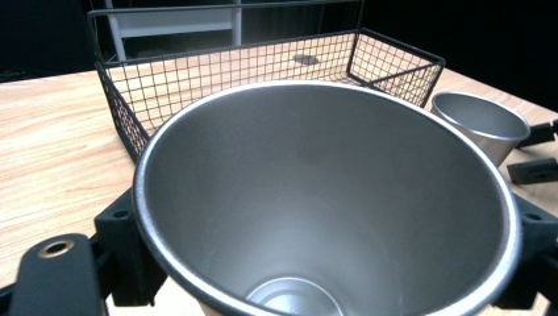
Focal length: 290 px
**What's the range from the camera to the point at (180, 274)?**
about 44 mm

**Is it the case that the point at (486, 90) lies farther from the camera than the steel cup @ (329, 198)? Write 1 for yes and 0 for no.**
1

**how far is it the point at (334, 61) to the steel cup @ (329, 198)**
about 472 mm

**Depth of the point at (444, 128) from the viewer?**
about 77 mm

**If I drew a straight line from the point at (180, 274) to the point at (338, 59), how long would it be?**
about 555 mm

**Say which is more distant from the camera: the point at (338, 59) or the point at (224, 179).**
the point at (338, 59)

